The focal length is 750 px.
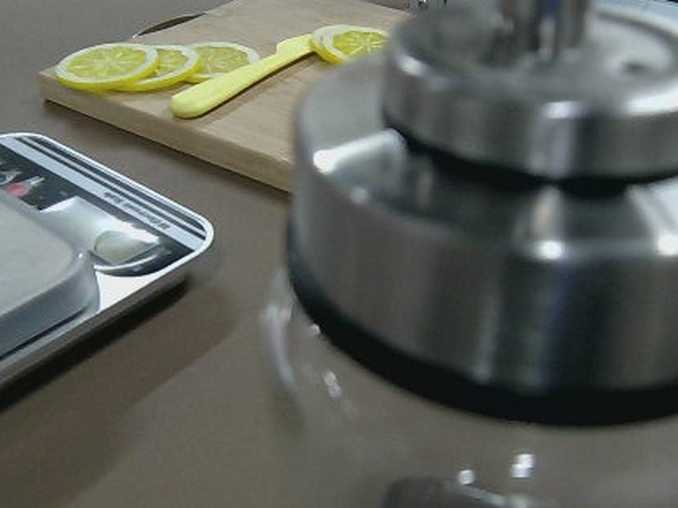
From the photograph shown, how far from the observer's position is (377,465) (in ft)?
0.800

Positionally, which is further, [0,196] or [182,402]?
[0,196]

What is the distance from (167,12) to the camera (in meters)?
0.597

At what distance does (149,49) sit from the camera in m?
0.455

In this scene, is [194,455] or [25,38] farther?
[25,38]

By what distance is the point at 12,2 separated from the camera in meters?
0.607

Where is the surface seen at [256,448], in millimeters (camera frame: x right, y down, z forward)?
(-27, 63, 247)

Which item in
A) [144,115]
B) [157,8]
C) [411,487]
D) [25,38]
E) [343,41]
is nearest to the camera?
[411,487]

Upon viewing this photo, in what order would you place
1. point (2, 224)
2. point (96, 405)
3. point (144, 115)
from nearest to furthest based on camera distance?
point (96, 405) → point (2, 224) → point (144, 115)

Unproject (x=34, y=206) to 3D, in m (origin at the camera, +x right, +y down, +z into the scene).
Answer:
(-0.127, -0.020, 0.323)

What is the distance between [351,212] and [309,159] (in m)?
0.048

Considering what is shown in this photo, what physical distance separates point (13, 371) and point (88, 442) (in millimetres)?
33

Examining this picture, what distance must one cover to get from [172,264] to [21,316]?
2.32 inches

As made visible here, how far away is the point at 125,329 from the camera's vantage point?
0.964 ft

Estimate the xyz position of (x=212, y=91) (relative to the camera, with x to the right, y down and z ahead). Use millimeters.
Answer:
(-69, -89, 414)

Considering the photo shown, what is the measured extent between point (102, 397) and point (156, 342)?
3.0 cm

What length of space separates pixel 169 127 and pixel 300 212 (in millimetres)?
105

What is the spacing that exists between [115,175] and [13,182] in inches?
1.68

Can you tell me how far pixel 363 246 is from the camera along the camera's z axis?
0.299m

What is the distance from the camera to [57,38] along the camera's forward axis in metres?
0.546

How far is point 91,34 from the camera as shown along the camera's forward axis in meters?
0.550

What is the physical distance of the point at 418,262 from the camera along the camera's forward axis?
11.30 inches
